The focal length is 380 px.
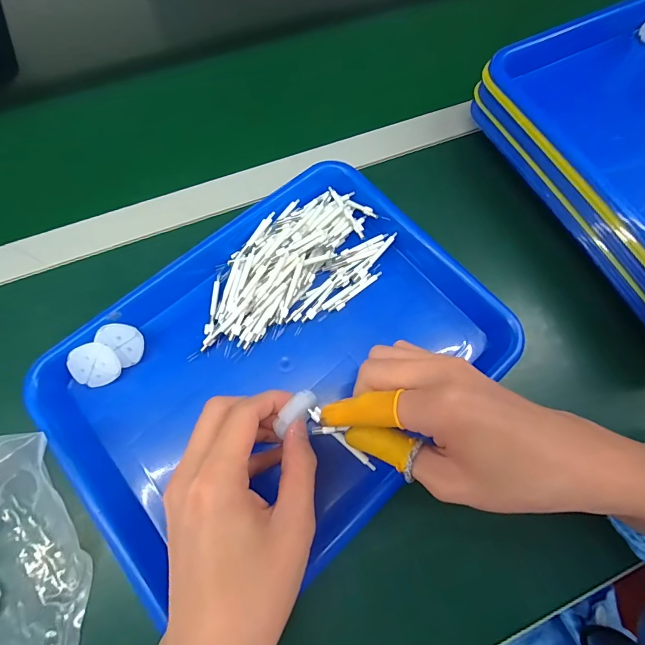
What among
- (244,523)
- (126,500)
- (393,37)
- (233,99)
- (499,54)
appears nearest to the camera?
(244,523)

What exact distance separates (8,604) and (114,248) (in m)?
0.288

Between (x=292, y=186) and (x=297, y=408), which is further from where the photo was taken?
(x=292, y=186)

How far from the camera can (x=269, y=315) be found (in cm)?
31.7

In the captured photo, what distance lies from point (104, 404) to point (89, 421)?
1.6cm

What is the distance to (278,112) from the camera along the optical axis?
752mm

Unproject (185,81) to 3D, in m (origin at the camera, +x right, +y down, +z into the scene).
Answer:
(-0.266, -0.469, 0.704)

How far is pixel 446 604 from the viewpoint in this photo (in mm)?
293

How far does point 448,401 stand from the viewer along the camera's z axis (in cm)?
19.3

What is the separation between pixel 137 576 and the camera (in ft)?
0.830

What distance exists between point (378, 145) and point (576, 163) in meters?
0.222

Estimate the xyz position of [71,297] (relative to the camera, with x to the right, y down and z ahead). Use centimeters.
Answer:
(-23.9, -2.5, 36.0)

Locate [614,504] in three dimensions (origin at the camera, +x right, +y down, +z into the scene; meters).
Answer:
(0.152, 0.094, 0.203)

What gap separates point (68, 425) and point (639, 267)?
1.487 ft

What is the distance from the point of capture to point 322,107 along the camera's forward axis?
73.2 centimetres

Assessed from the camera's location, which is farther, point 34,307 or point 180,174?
point 180,174

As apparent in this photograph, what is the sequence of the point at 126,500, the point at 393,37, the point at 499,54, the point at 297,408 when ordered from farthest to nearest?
the point at 393,37 > the point at 499,54 > the point at 126,500 > the point at 297,408

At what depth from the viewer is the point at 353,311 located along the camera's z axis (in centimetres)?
33.0

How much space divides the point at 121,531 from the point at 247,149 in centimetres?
74.2

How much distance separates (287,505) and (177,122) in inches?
30.86

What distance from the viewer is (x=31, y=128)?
0.627 meters

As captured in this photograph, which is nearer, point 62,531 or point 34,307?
point 62,531

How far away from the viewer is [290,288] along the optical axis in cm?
31.6
